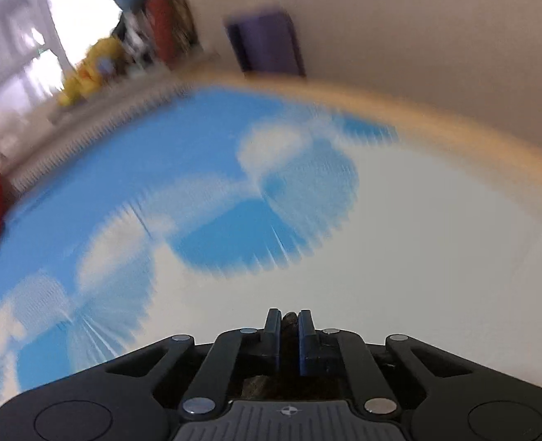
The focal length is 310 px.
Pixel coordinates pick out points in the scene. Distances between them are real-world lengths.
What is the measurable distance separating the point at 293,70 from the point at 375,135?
2.568 ft

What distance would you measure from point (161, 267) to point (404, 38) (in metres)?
0.812

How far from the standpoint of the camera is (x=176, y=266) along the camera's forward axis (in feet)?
1.161

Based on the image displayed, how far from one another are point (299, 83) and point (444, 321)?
1.908 ft

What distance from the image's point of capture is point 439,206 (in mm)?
298

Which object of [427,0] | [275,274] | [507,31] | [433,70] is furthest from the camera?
[433,70]

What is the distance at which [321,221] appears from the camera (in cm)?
33.9

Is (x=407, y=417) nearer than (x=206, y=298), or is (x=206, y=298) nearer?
(x=407, y=417)

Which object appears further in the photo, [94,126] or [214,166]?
[94,126]

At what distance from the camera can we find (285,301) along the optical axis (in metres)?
0.273

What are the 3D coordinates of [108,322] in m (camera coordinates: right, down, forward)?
(-0.194, 0.115, 0.314)

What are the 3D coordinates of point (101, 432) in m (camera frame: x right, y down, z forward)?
(-0.034, 0.039, 0.042)

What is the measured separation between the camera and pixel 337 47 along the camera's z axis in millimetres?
909

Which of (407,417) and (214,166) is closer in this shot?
(407,417)

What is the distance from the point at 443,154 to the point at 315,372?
354mm

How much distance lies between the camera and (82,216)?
1.827 feet

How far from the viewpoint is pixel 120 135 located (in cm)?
93.3

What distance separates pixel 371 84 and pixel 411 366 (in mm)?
988

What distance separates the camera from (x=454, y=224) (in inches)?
10.75

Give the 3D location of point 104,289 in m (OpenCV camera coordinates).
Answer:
(-0.222, 0.087, 0.362)

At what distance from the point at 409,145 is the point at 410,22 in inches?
20.70

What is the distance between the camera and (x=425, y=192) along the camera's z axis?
0.319 metres

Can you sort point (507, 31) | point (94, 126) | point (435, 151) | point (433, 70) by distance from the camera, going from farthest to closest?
point (94, 126)
point (433, 70)
point (507, 31)
point (435, 151)
